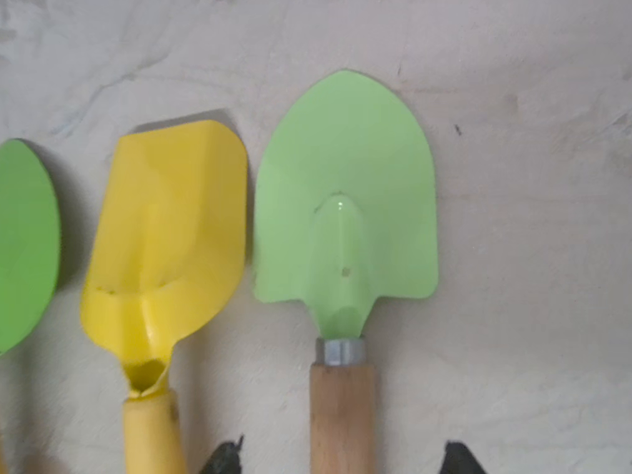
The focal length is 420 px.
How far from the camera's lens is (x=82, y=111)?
0.207 m

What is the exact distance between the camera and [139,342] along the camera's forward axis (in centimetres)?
15.0

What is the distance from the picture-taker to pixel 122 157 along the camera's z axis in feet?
0.602

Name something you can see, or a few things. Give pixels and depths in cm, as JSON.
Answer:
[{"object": "light green shovel", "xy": [345, 201], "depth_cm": 15.8}]

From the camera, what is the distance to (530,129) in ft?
0.541

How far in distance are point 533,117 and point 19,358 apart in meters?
0.235

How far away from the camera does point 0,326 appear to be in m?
0.163

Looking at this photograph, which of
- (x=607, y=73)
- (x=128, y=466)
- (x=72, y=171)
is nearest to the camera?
(x=128, y=466)

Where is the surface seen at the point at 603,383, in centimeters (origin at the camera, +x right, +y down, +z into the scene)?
(10.3, 4.9, 14.3)

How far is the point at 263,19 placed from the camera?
0.198m

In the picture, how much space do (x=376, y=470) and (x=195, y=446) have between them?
72 mm

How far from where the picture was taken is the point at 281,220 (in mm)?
167

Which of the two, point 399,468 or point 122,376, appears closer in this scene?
point 399,468

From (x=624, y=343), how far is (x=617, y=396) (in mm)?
18

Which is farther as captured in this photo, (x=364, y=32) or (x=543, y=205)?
(x=364, y=32)

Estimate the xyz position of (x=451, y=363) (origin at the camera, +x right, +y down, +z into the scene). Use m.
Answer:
(0.051, 0.044, 0.154)

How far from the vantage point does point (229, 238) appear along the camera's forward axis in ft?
0.526

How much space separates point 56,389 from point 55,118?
0.116 meters
